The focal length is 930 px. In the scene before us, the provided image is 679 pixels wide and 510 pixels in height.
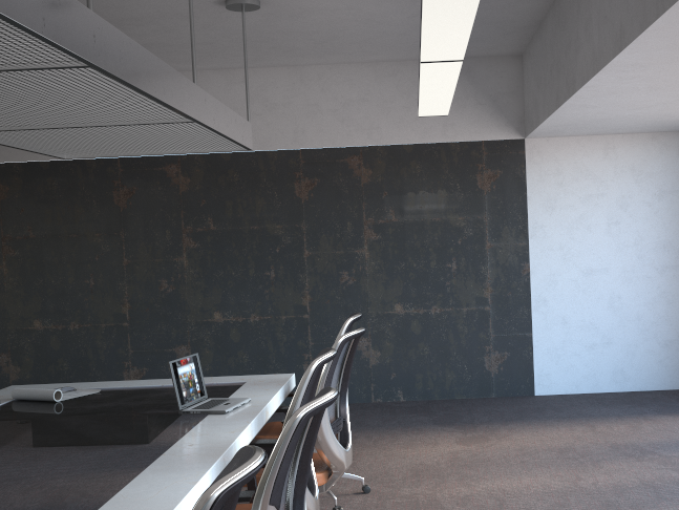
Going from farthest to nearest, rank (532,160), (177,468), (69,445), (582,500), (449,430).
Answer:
(532,160), (449,430), (582,500), (69,445), (177,468)

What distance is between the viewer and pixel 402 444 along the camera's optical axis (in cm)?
726

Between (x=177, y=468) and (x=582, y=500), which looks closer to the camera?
(x=177, y=468)

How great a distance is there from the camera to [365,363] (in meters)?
9.22

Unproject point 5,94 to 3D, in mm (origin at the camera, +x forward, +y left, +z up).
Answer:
(4172, 1444, 694)

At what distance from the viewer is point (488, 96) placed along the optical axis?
9.08 meters

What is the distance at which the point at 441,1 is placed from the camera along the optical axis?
3321 mm

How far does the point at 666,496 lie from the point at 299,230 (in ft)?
15.8

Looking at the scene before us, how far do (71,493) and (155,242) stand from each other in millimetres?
6095

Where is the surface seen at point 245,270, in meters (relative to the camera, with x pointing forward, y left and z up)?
(9.30, 0.93, -0.15)

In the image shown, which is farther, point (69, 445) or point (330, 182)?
point (330, 182)

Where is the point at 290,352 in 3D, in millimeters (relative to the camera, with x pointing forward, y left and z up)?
(9281, 486, -965)

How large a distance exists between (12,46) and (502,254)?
6500mm

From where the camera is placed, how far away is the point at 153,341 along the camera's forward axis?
9391mm

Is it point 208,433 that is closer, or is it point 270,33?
point 208,433

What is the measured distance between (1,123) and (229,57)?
389 cm

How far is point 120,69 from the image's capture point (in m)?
3.76

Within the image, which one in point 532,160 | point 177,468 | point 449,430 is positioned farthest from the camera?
point 532,160

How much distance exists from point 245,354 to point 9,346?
2.35 metres

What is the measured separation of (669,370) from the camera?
29.5 feet

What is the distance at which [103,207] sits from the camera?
370 inches

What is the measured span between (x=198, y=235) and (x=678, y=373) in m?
4.94

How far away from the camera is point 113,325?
942 cm
